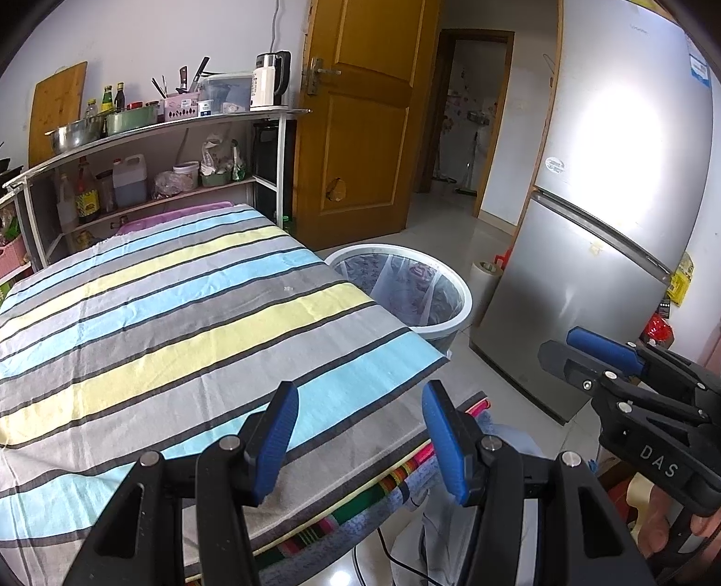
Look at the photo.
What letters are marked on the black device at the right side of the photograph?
DAS

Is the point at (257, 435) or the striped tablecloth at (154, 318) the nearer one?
point at (257, 435)

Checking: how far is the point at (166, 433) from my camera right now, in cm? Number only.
15.3

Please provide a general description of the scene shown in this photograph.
The photograph shows a domestic room with a cloth-covered table in front of a shelving unit that holds bottles, pots and other kitchen items. A wooden door stands open beside a doorway, and a tall silver refrigerator is on the right. Black gripper parts with blue pads extend into the foreground, and a hand is partly visible at the lower right.

